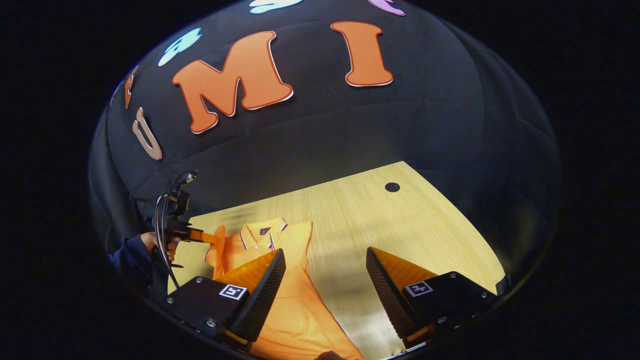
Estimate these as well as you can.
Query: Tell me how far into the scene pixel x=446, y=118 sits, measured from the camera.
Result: 45cm
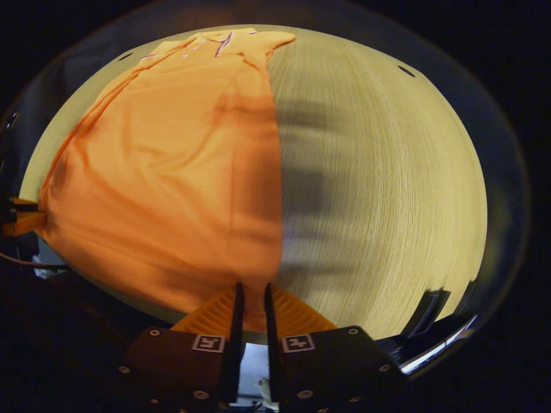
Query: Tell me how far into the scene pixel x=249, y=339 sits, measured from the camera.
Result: 12cm
